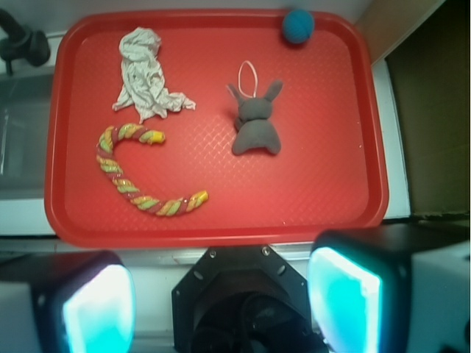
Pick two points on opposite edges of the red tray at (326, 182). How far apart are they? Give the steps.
Actual size ≈ 41.2 cm
Opposite edges: (49, 131), (378, 124)
Size in pixels = √((378 − 49)² + (131 − 124)²) = 329 px
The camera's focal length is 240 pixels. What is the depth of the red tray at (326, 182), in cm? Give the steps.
Distance = focal length × actual size / size in pixels = 240 × 41.2 / 329 = 30.1 cm
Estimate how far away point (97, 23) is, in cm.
31.1
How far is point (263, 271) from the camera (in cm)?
26.6
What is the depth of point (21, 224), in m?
0.29
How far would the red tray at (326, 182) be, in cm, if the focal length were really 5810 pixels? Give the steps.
Distance = focal length × actual size / size in pixels = 5810 × 41.2 / 329 = 727.6 cm
